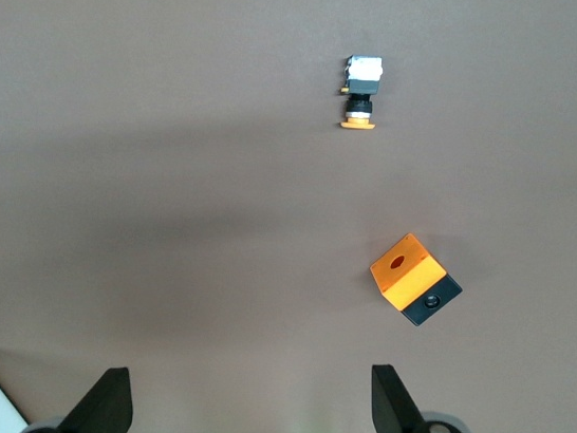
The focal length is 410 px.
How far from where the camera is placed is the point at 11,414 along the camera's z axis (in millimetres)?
596

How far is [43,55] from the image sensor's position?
0.456 m

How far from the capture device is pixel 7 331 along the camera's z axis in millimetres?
570

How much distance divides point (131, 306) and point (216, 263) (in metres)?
0.139

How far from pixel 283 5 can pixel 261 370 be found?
0.483 metres

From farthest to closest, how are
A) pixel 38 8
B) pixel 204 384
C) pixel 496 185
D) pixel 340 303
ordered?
pixel 204 384 → pixel 340 303 → pixel 496 185 → pixel 38 8

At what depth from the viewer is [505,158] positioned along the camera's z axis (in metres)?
0.505

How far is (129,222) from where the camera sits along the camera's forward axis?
52.2cm

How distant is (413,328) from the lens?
0.581 metres

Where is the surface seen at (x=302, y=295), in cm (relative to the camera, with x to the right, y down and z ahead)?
(1.9, 10.8, 56.0)

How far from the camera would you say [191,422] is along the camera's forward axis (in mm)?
630

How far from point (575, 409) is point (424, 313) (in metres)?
0.368

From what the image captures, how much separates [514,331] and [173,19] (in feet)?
1.981

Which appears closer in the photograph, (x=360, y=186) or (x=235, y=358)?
(x=360, y=186)

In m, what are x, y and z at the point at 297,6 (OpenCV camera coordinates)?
(0.009, -0.228, 0.446)

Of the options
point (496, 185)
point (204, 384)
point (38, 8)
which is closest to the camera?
point (38, 8)

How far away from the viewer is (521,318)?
1.898 ft

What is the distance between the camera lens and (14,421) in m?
0.595

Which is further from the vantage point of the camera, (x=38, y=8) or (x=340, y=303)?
(x=340, y=303)

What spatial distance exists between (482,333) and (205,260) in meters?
0.405

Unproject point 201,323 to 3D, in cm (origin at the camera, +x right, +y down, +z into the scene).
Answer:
(-12.3, 15.2, 57.2)

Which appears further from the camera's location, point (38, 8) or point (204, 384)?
point (204, 384)

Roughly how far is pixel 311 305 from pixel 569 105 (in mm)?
399
